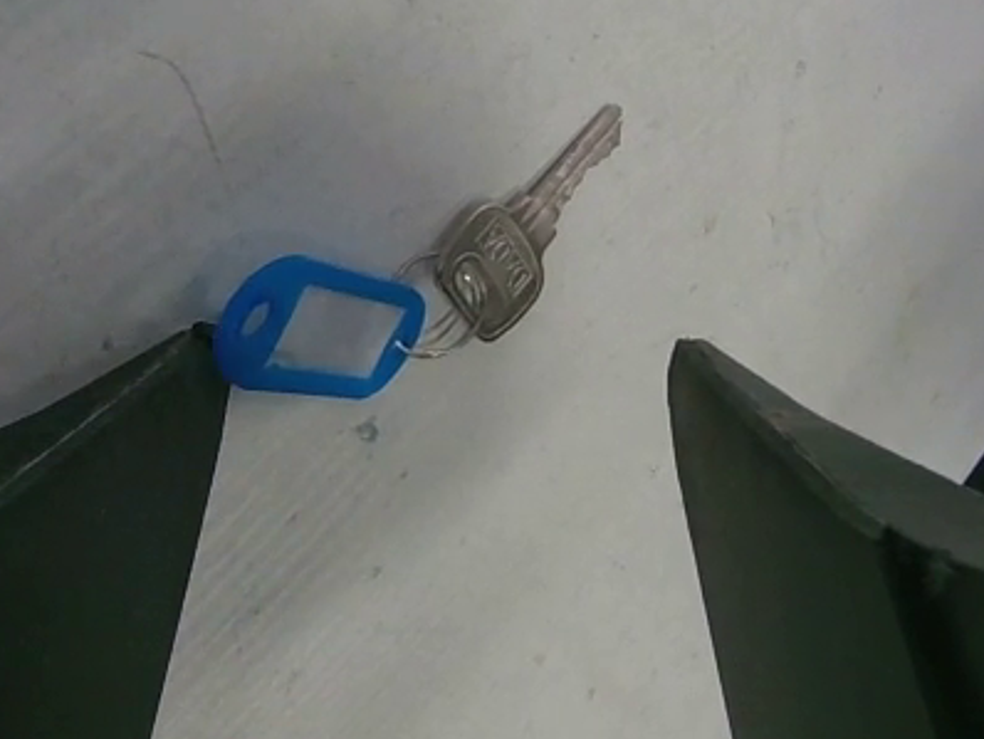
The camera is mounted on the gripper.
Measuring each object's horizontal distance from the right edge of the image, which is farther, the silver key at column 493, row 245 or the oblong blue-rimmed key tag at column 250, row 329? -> The oblong blue-rimmed key tag.
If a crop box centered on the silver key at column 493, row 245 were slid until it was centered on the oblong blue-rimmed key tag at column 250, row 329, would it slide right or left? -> Left.
